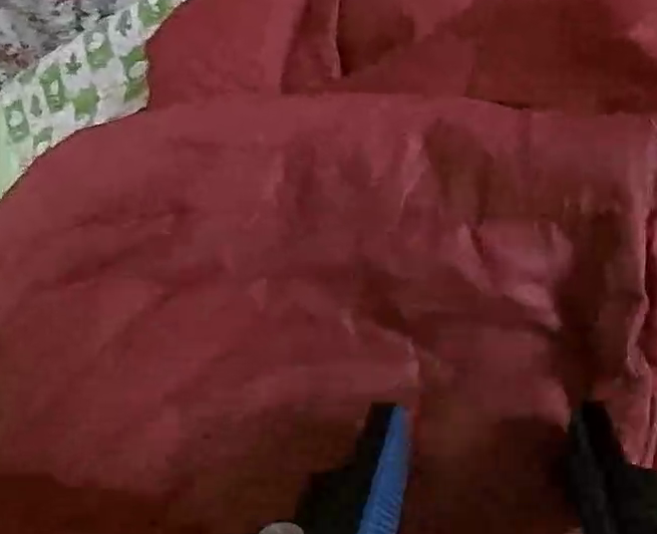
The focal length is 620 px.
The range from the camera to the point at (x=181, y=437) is 14.2 cm.
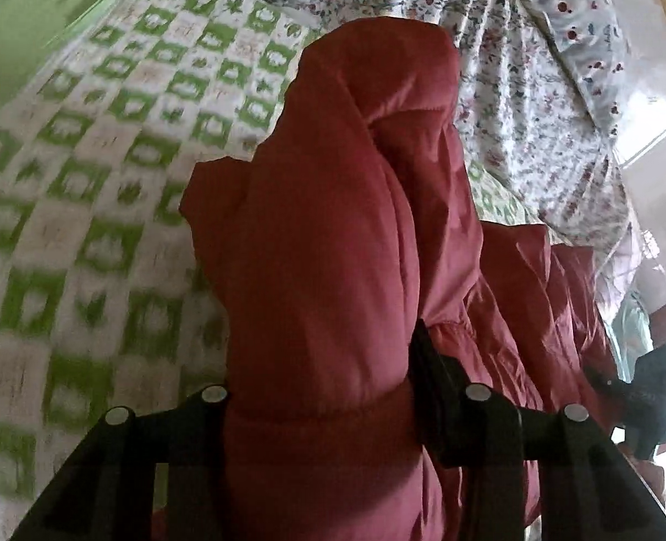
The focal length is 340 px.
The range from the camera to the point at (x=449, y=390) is 7.9 cm.
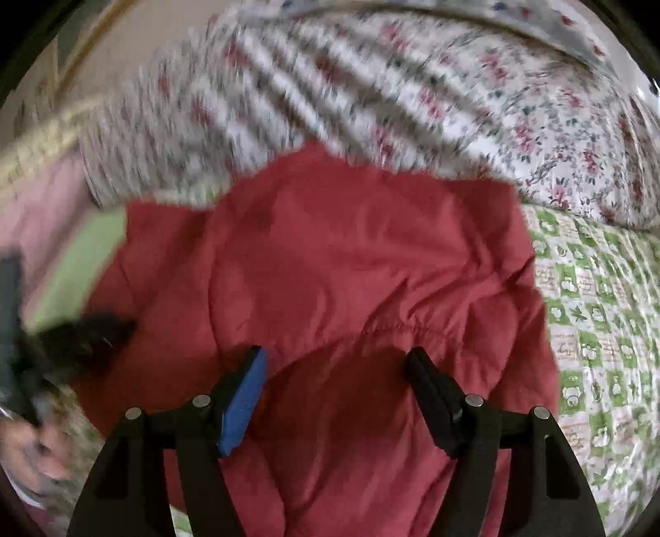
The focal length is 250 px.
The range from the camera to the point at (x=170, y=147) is 33.1 cm.
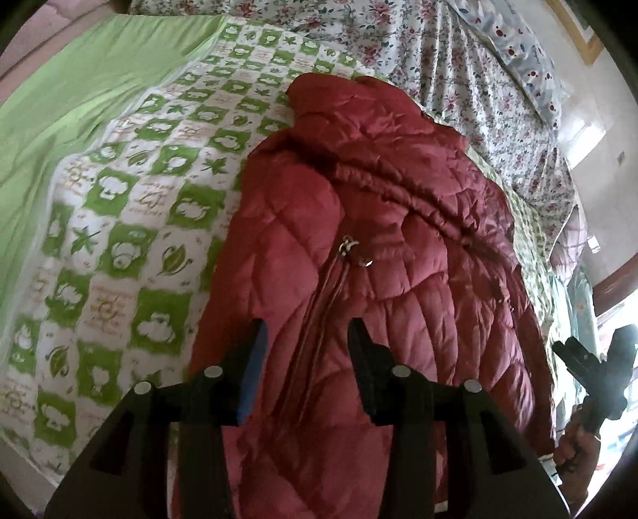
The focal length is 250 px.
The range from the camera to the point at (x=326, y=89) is 22.8 cm.
